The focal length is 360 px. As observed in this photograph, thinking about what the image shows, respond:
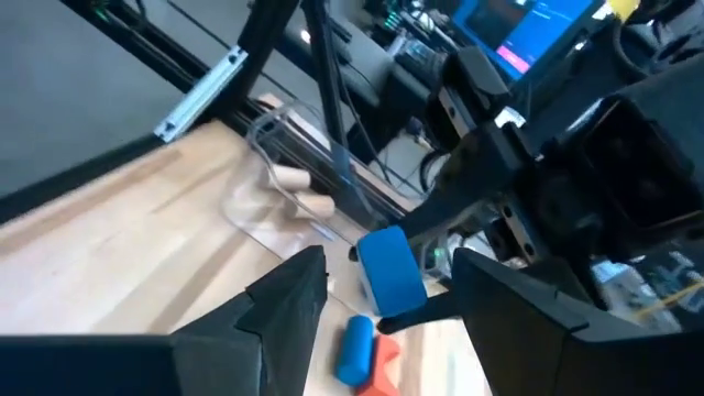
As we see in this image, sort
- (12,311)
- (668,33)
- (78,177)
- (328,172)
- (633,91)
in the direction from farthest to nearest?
1. (328,172)
2. (668,33)
3. (78,177)
4. (12,311)
5. (633,91)

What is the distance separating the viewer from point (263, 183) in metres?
0.461

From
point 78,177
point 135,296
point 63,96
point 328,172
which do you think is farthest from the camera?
point 63,96

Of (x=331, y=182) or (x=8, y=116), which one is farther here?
(x=8, y=116)

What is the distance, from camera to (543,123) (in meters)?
0.452

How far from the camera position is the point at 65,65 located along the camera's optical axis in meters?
1.446

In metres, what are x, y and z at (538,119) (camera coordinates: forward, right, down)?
(0.457, 0.232, -0.103)

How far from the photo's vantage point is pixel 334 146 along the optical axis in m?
0.499

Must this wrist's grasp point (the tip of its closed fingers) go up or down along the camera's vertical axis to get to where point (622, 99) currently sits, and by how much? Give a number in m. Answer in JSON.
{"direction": "up", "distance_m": 0.055}

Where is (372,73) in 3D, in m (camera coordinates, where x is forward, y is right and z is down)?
(0.868, 0.035, -0.307)

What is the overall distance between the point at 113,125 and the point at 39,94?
0.242 metres

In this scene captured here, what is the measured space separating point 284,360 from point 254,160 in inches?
17.72

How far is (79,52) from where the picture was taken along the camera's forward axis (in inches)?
61.14

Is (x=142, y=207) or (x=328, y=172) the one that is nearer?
(x=142, y=207)

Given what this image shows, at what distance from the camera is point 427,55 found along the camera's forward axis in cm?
89.4

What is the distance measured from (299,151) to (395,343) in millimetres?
296

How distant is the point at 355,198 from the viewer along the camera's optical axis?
536 mm

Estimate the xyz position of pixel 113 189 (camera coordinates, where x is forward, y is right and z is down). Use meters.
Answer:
(0.333, -0.230, -0.009)

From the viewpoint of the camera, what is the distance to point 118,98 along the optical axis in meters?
1.498

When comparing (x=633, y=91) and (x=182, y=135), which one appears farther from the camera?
(x=182, y=135)

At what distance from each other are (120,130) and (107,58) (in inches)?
20.55

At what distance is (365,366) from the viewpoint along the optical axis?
33.4 cm

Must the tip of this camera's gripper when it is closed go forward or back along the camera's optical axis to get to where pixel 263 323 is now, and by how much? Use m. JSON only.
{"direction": "back", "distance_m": 0.044}

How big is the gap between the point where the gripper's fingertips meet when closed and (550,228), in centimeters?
8.7

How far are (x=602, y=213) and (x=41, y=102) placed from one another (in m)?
1.688

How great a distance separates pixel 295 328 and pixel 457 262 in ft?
0.171

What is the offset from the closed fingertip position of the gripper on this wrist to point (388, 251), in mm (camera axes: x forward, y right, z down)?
(24, 1, 1)
